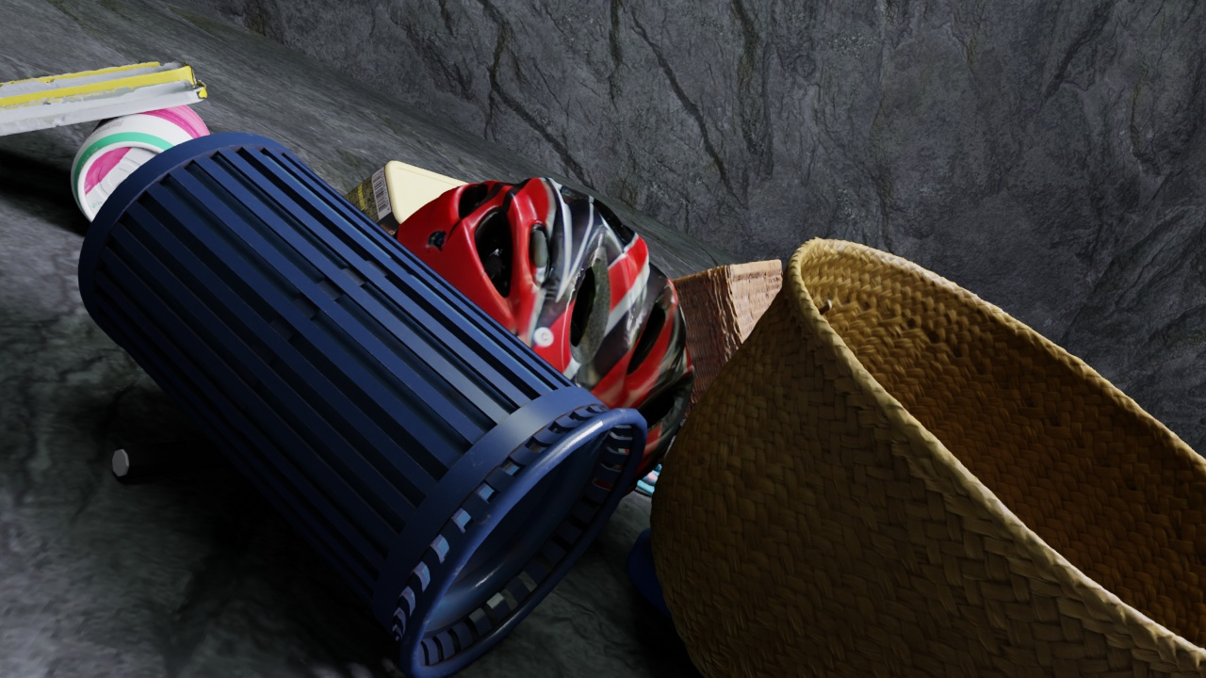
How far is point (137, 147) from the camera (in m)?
0.631
